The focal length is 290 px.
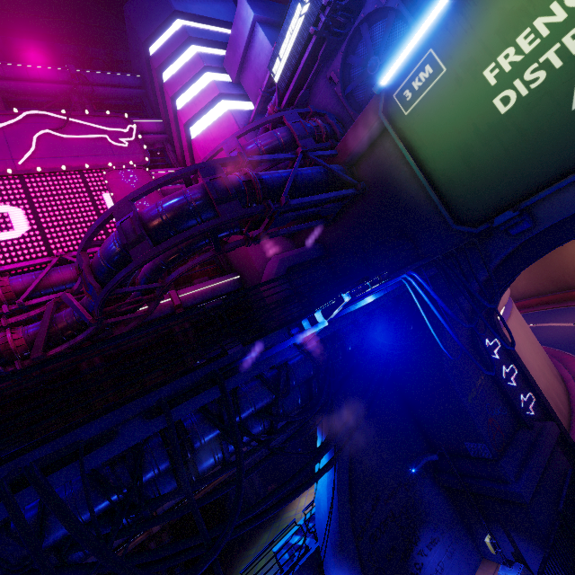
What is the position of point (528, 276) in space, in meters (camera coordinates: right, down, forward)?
(35.16, -1.64, 41.91)

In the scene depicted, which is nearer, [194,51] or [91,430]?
[91,430]

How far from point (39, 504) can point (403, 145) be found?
1236 cm

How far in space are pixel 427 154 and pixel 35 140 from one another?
69.6ft

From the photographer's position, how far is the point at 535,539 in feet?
34.9

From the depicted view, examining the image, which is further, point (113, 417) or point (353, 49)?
point (353, 49)

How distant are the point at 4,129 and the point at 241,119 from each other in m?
13.6

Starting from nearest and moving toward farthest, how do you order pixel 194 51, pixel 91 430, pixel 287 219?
pixel 91 430 → pixel 287 219 → pixel 194 51

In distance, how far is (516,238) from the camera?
339 inches

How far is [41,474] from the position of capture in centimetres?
266

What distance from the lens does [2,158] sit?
1588cm

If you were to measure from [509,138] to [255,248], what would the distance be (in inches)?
526

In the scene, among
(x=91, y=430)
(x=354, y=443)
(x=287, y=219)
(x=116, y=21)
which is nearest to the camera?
(x=91, y=430)

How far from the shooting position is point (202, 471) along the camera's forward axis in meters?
7.14

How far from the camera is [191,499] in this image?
3174 millimetres

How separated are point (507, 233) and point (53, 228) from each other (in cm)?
2075

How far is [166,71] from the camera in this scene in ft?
69.4

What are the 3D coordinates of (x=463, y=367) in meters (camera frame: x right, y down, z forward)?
(7.59, 3.47, 12.42)

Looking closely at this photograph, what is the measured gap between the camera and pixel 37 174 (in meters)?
16.4

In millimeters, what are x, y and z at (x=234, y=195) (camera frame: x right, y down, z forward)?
(-1655, -2850, 8898)

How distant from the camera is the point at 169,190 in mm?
21297

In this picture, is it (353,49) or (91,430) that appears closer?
(91,430)

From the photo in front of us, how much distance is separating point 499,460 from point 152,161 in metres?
27.5
